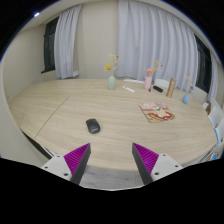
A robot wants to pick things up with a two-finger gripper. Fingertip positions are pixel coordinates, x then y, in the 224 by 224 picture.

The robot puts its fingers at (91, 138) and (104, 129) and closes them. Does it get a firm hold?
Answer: No

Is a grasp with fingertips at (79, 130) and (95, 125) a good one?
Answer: No

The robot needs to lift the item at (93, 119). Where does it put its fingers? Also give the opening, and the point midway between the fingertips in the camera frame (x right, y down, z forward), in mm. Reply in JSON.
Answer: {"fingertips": [[85, 128], [100, 124]], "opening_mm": 79, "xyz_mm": [-96, 76, 432]}

